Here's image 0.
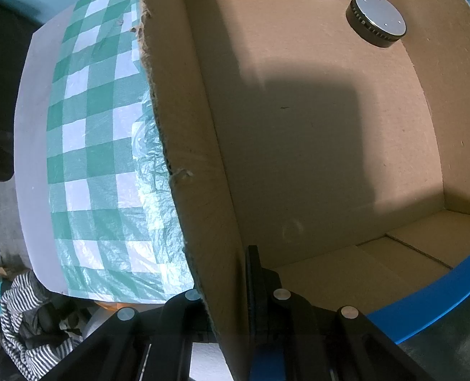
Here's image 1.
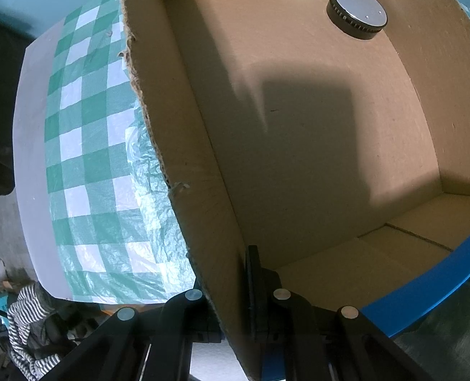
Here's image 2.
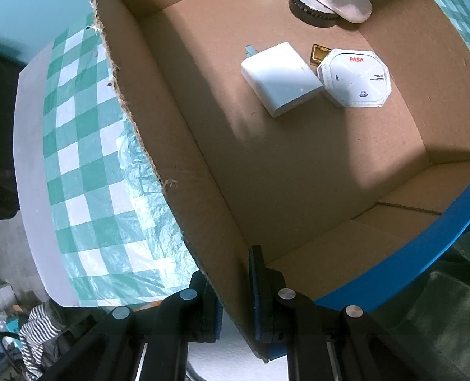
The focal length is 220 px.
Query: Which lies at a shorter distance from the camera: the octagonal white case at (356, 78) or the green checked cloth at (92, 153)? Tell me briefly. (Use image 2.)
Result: The octagonal white case is closest.
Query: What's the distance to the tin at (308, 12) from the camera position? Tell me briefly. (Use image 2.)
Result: 143 mm from the camera.
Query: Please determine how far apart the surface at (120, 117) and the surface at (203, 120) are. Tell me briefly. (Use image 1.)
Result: 95 mm
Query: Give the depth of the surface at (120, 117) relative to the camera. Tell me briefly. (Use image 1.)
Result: 180 mm or so.
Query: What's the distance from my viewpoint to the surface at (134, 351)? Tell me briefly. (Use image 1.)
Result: Roughly 53 mm from the viewpoint.
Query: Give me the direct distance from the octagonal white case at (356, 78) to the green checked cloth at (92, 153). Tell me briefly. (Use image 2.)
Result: About 260 mm.
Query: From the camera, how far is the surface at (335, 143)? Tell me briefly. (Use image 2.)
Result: About 156 mm.
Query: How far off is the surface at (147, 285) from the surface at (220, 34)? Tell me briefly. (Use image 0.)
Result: Close to 226 mm.
